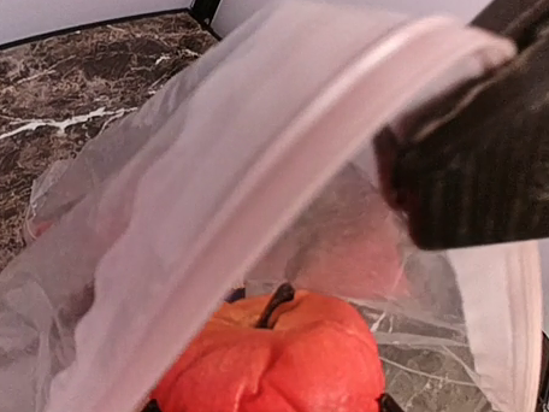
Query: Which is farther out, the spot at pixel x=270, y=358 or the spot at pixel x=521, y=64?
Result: The spot at pixel x=270, y=358 is more distant.
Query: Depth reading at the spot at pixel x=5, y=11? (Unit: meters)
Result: Roughly 0.373 meters.
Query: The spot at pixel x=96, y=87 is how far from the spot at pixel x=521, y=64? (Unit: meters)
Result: 0.447 meters or so.
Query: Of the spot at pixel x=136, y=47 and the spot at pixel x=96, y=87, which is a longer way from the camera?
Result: Looks like the spot at pixel x=136, y=47.
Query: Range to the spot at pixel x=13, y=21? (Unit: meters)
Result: Depth: 0.391 meters.
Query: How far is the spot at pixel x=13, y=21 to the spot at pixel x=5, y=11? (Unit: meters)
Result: approx 0.019 meters
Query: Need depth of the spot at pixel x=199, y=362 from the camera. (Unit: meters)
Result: The spot at pixel x=199, y=362 sits about 0.078 meters away.
